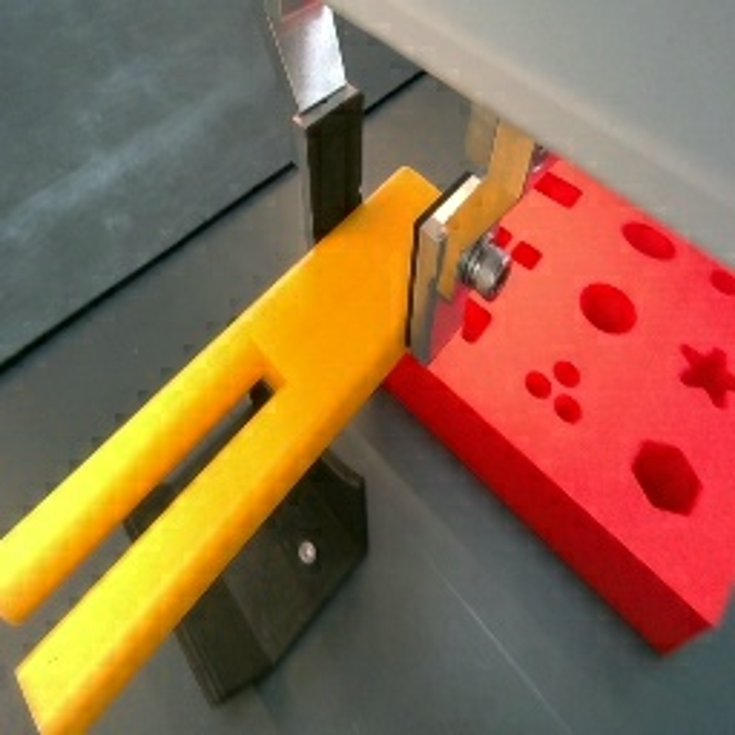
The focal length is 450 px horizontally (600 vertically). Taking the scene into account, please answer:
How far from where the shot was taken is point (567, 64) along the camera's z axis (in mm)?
62

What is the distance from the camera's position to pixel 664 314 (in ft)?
0.98

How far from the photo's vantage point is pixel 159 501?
290mm

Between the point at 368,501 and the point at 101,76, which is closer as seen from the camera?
the point at 368,501

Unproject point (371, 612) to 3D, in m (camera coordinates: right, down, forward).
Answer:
(0.008, 0.111, 0.268)

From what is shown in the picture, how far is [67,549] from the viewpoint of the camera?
11.5 cm

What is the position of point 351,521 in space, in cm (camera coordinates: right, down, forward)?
(-0.4, 6.8, 26.6)

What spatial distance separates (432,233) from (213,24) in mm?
437

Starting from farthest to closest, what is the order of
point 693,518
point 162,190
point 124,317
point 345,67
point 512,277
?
point 345,67 > point 162,190 > point 124,317 > point 512,277 > point 693,518

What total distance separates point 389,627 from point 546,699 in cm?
9.0

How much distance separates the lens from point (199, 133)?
1.424 ft

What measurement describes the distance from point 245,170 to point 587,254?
0.32m

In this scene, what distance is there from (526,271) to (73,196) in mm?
381

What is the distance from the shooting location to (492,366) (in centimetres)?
28.6

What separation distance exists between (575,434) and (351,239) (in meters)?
0.18

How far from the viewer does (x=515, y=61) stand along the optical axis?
66 mm

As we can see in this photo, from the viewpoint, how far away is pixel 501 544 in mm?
284

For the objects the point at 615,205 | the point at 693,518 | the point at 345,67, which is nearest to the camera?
the point at 693,518

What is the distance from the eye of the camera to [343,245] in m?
0.15

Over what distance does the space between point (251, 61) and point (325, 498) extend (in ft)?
1.17

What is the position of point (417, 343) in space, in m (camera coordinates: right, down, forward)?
(0.018, -0.006, 0.136)

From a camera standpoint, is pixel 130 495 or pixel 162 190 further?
pixel 162 190

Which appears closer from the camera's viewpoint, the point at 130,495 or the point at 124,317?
the point at 130,495
